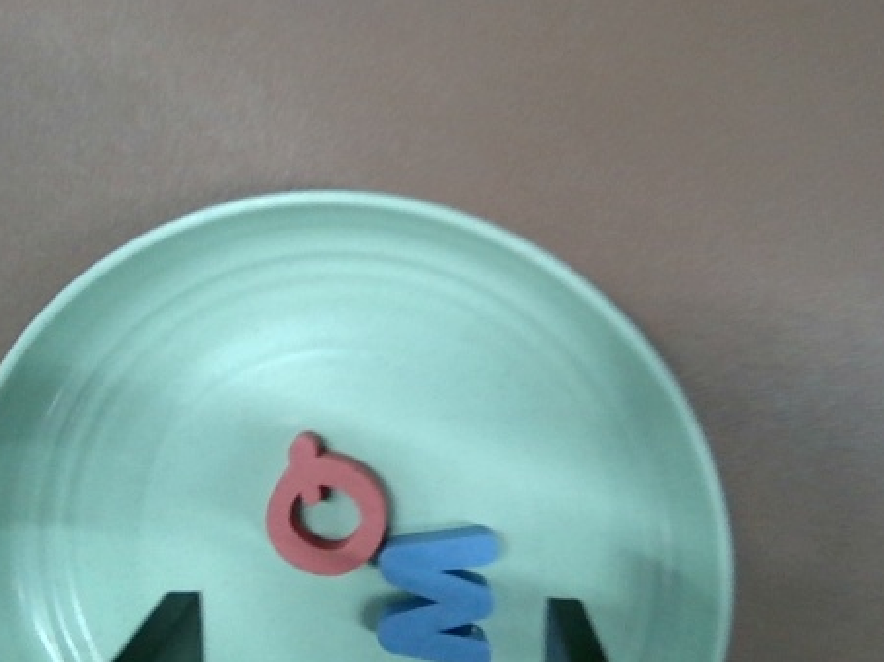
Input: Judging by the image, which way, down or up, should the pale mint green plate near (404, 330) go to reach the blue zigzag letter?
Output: down
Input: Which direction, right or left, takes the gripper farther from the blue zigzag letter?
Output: left
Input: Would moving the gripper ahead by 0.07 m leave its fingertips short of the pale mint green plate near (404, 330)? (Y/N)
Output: N
